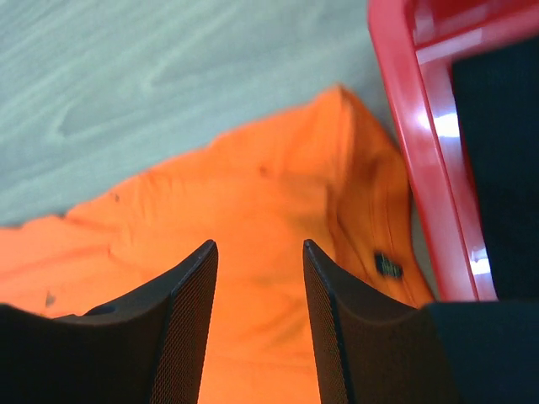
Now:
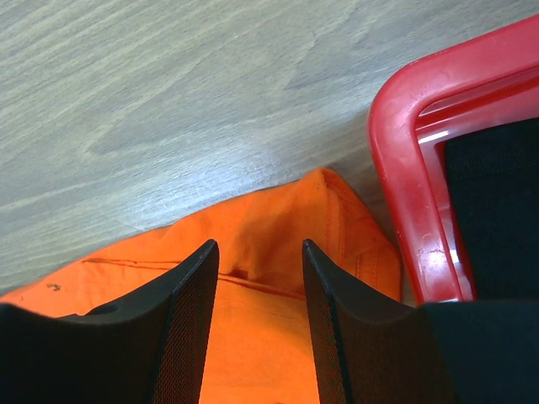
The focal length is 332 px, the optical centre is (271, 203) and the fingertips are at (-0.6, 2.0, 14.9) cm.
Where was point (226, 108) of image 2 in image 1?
[264, 41]
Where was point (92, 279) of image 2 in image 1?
[145, 192]
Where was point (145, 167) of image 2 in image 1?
[194, 95]
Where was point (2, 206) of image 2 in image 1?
[79, 132]
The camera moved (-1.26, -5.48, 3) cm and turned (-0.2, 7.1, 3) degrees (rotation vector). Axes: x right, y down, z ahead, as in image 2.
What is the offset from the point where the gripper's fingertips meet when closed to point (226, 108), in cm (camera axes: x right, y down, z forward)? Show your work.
Match in image 1: (264, 41)
Lens distortion: small
Without the rotation = (264, 41) rotated by (0.2, -7.1, -3) degrees = (214, 39)
Shift in y = 39 − 108 = -69 px
Pixels from centre = 39 − 203 = -164 px
Depth = (focal length × move down − pixels from centre × move ahead) ÷ shift = (332 × (-5.48) − (-164) × 3) ÷ (-69) = (-1819.36 − (-492)) ÷ (-69) = -1327.36 ÷ (-69) = 19.2 cm
Right of the camera = (x − centre x) × depth ÷ focal length = (226 − 271) × 19.2 ÷ 332 = -2.6 cm
Down from the camera = (y − centre y) × depth ÷ focal length = (108 − 203) × 19.2 ÷ 332 = -5.5 cm
Offset = (right, down, depth) − fingertips = (-2.6, -5.5, 19.2) − (-0.6, 2.0, 14.9) = (-2.0, -7.5, 4.3) cm
Is that point where the fingertips would close? no
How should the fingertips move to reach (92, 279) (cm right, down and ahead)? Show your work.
Match in image 1: (145, 192)
Lens distortion: small
Without the rotation = (145, 192) rotated by (0.2, -7.1, -3) degrees = (95, 198)
Shift in y = 198 − 279 = -81 px
Pixels from centre = 198 − 203 = -5 px
Depth = (focal length × move down − pixels from centre × move ahead) ÷ shift = (332 × (-5.48) − (-5) × 3) ÷ (-81) = (-1819.36 − (-15)) ÷ (-81) = -1804.36 ÷ (-81) = 22.3 cm
Right of the camera ≈ -12.3 cm
Down from the camera ≈ 5.2 cm
Offset = (right, down, depth) − fingertips = (-12.3, 5.2, 22.3) − (-0.6, 2.0, 14.9) = (-11.7, 3.2, 7.4) cm
Is that point where the fingertips would close? no
